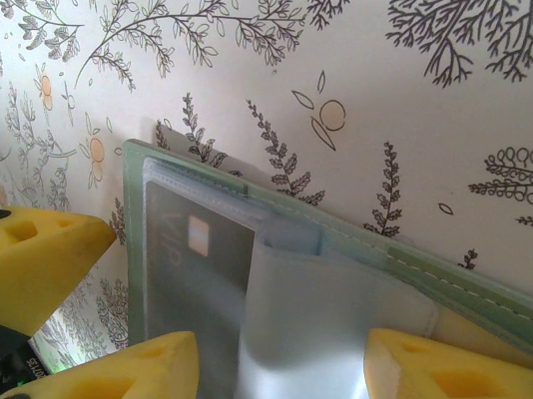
The lateral shift required before the jaws line up with the holder seen at (x=475, y=289) is 38 millimeters right.
The in-plane displacement between the gripper axis and the pale translucent sleeve page seen at (x=304, y=359) amounts to 5 millimeters right and 5 millimeters down.
Measured from the camera, the holder seen at (x=475, y=289) is 77 millimeters away.
